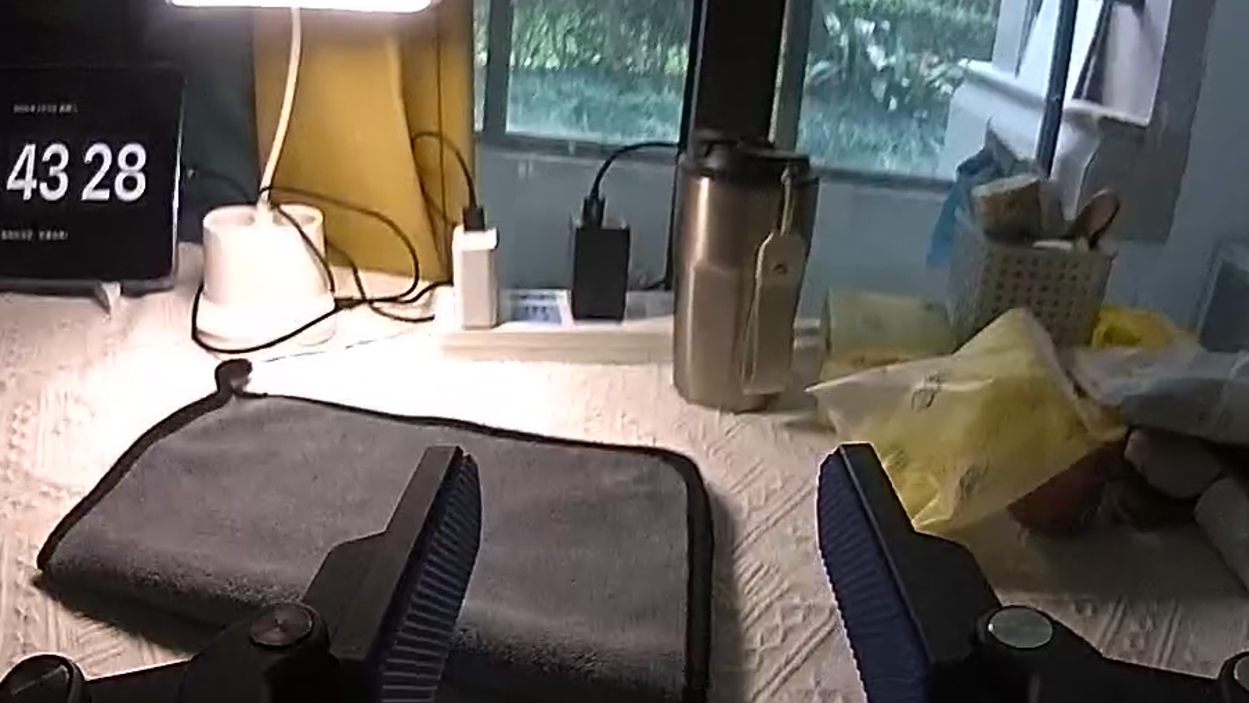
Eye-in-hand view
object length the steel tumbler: 170 millimeters.
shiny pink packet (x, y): Not in view.
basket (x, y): (1029, 288)
